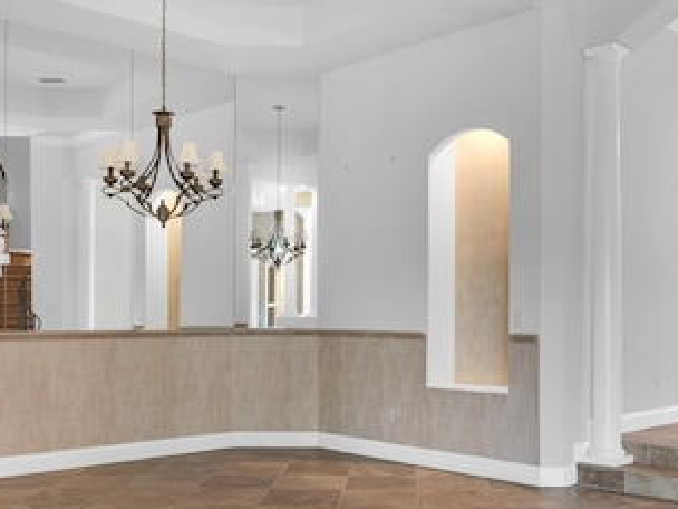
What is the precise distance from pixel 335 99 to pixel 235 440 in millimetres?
3103

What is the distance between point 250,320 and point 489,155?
97.7 inches

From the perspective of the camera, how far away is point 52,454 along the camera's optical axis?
20.4 feet

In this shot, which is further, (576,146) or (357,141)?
(357,141)

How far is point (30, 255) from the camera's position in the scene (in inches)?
251

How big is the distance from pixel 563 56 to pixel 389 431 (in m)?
3.14

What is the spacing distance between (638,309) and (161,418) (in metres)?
4.05

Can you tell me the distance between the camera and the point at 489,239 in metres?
6.44

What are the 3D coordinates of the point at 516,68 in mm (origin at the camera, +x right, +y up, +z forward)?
(1267, 1314, 5722)

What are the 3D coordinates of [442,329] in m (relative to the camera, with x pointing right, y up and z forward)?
(0.82, -0.59, 6.25)

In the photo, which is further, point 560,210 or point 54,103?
point 54,103

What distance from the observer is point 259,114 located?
7.22 meters

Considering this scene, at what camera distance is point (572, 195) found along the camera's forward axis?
548cm

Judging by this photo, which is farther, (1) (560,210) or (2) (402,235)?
(2) (402,235)

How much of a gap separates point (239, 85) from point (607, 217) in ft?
11.5

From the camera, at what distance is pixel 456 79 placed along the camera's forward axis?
615cm

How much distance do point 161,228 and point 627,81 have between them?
4005mm

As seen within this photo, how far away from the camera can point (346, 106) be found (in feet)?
23.0

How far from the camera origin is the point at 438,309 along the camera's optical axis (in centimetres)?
622

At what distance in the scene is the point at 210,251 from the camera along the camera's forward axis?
23.4ft

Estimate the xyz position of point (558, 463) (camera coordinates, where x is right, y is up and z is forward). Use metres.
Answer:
(1.51, -1.44, 5.34)
